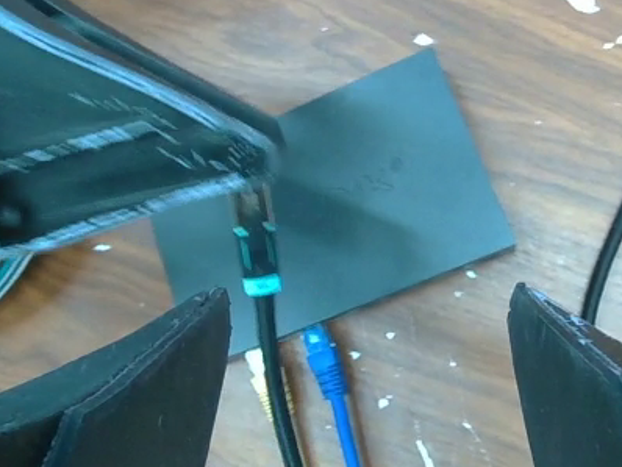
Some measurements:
If the plug near column 258, row 252 and the black switch near column 375, row 178 traded places, would the black switch near column 375, row 178 then be on the right or left of the plug near column 258, row 252 in the photo?
Answer:
left
If the two were slid sideways, each keeping its distance from the camera, until they overlapped in the picture, which of the black switch near column 375, row 178 or the plug near column 258, row 252 would be on top?
Answer:
the plug
Which way should the wrist shift in the image, left or right, to go from hovering above the black switch near column 375, row 178 to hovering above the plug near column 258, row 252?
Answer:
left
Would a camera move just long enough to touch the plug near column 258, row 252 be too short to touch the black switch near column 375, row 178?
Answer:
yes
